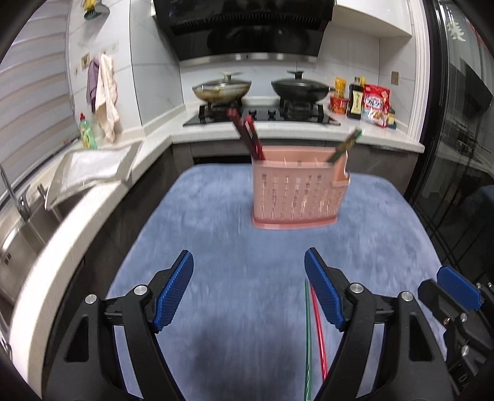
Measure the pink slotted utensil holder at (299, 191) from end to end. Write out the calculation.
Real span ≈ 16.2 cm
Endpoints: (300, 146), (301, 228)
Span in the image = √((301 − 300)² + (228 − 146)²) = 82 px
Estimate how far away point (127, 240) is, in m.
0.486
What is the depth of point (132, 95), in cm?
63.1
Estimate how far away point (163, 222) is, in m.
0.397
